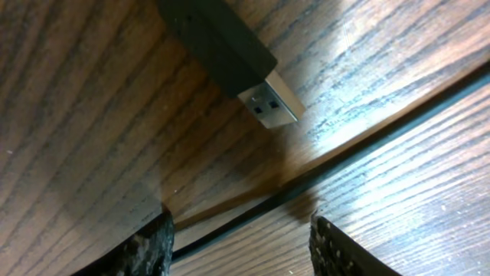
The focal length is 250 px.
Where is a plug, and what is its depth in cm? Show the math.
Pixel: (213, 33)
Edge pixels: (210, 75), (256, 36)
Size in the image = sqrt((256 - 210)^2 + (75 - 36)^2) = 60 px
Physical size ≈ 1.4 cm
Distance from the camera = focal length * physical size / size in the image = 250 * 1.4 / 60 = 5.8 cm
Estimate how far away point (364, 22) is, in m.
0.06
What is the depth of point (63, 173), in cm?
8.1
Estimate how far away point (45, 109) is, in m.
0.07
